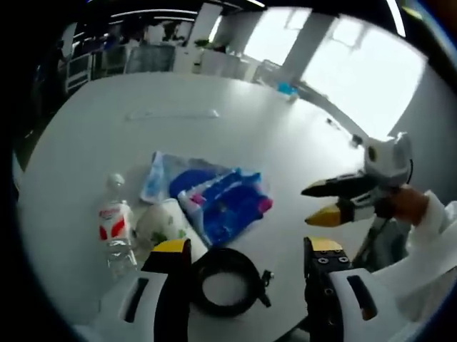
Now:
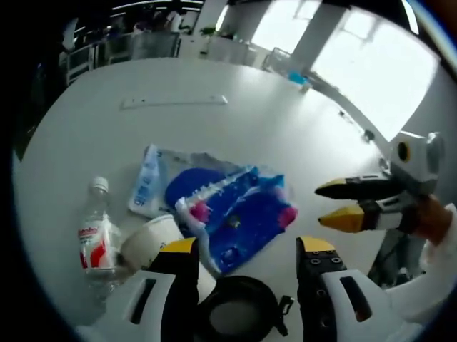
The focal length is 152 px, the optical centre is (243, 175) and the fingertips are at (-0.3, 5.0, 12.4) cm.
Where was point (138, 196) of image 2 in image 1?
[148, 189]
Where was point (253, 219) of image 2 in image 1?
[237, 206]
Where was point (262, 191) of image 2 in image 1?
[242, 185]
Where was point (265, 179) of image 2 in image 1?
[246, 176]
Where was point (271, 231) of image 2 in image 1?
[252, 216]
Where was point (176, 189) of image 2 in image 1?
[178, 185]
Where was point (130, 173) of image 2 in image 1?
[140, 172]
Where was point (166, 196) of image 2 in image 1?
[170, 189]
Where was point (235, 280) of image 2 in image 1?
[223, 253]
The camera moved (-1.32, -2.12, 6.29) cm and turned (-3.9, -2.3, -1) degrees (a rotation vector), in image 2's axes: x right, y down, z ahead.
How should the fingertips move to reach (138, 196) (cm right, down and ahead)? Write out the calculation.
Match in image 1: (148, 189)
Lens distortion: too large to triangulate
Depth by eye ≈ 15.9 cm
Right of the camera ≈ -13.3 cm
Down from the camera ≈ 2.6 cm
Offset = (right, down, depth) - fingertips = (-13.3, 2.6, 15.9) - (-0.3, 5.0, 12.4) = (-13.0, -2.4, 3.5) cm
Between the fingers? no
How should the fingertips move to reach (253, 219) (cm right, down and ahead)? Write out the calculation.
Match in image 1: (237, 206)
Lens distortion: small
Without the rotation = (237, 206) rotated by (3.9, 2.3, 1) degrees = (243, 195)
Shift in y = 195 - 219 = -24 px
Pixels from centre = 195 - 175 = 20 px
Depth = (focal length · move down - pixels from centre · move ahead) / shift = (152 · (-2.12) - 20 · 6.29) / (-24) = (-322.24 - 125.8) / (-24) = -448.04 / (-24) = 18.7 cm
Right of the camera ≈ 1.3 cm
Down from the camera ≈ 5.6 cm
Offset = (right, down, depth) - fingertips = (1.3, 5.6, 18.7) - (-0.3, 5.0, 12.4) = (1.6, 0.6, 6.3) cm
Between the fingers? no
